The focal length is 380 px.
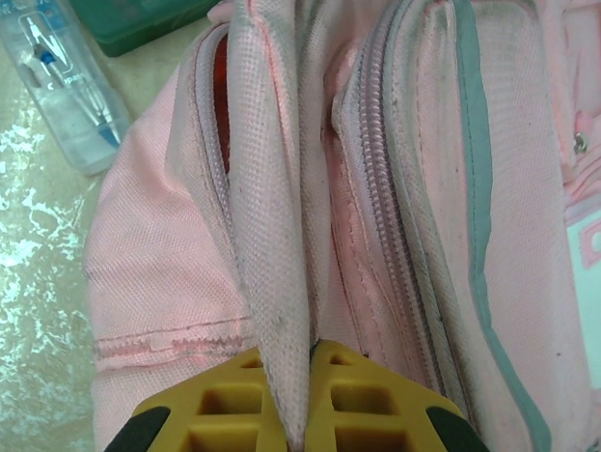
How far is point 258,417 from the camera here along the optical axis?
0.060 m

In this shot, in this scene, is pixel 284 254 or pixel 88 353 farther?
pixel 88 353

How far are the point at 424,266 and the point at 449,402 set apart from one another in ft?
0.138

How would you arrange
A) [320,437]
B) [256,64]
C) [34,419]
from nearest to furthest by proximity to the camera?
[320,437] → [256,64] → [34,419]

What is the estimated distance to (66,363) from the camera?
0.216 metres

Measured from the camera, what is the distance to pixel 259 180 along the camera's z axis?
0.075 meters

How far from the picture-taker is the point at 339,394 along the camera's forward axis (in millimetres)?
72

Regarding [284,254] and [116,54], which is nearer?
[284,254]

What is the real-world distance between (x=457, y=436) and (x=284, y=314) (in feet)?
0.110

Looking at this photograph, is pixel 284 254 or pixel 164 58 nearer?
pixel 284 254

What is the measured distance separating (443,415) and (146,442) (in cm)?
4.6

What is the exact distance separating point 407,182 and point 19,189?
8.93 inches

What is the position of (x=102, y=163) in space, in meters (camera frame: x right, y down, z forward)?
(-0.122, -0.039, 0.232)

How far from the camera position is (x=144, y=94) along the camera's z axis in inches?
9.61

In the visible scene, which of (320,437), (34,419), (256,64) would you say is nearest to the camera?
(320,437)

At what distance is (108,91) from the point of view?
237 millimetres

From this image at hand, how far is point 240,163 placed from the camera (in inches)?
3.03

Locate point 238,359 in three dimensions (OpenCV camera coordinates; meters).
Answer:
(-0.013, 0.029, 0.080)

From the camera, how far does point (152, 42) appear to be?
0.249 meters

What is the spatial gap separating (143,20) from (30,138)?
0.324 feet

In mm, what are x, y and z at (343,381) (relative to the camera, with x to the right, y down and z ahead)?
(8, 30, 72)

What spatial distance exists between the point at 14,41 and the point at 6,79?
2.4 centimetres

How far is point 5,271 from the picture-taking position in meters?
0.213
